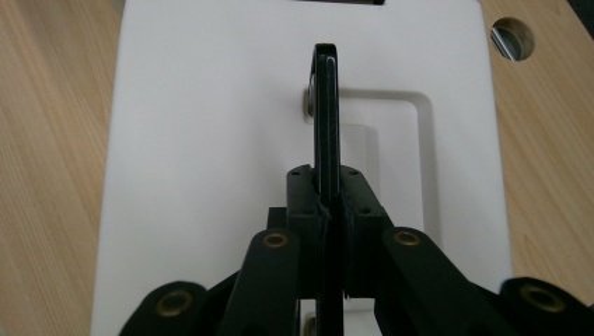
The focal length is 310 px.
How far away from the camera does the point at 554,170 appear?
28.5 centimetres

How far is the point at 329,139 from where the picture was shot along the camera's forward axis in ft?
0.323

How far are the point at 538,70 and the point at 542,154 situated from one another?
87 mm

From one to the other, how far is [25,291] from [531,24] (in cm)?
51.4

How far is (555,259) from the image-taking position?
0.879 ft

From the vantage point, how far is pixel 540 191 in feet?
0.914

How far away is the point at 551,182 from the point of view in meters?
0.282

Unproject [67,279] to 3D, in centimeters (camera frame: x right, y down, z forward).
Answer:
(-17.5, 8.5, 23.1)

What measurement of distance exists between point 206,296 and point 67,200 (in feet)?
0.799

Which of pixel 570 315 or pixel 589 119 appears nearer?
pixel 570 315

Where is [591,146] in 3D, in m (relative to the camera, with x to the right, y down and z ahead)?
(0.286, -0.021, 0.293)

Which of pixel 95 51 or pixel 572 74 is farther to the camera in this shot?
pixel 572 74

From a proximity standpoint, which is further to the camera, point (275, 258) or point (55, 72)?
point (55, 72)

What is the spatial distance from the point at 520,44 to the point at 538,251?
207 mm

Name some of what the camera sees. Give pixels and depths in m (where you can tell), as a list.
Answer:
- thin black handle (322, 105): 0.101 m
- lid (212, 140)

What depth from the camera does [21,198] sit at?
238mm

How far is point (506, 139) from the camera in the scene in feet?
0.936

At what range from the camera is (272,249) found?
71 millimetres
